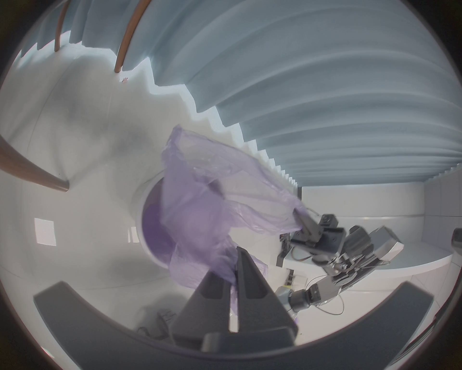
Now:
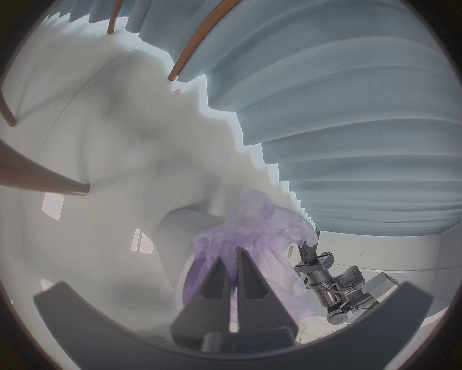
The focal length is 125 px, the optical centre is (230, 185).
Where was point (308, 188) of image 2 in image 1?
[275, 144]
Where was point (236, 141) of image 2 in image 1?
[190, 110]
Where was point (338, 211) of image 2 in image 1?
[312, 163]
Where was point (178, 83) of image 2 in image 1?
[124, 73]
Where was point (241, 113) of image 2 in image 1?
[189, 83]
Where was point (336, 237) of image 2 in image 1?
[318, 190]
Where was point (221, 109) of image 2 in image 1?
[168, 84]
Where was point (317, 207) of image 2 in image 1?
[291, 162]
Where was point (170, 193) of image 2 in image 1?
[137, 170]
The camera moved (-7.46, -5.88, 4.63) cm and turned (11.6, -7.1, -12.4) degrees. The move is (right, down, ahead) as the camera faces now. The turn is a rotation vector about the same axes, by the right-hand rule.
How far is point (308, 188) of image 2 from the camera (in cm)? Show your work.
Same point in image 1: (275, 144)
Lens distortion: too large to triangulate
Depth ≈ 78.8 cm
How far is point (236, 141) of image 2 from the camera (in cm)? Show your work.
Same point in image 1: (190, 110)
Lens distortion: too large to triangulate
Depth ≈ 54.3 cm
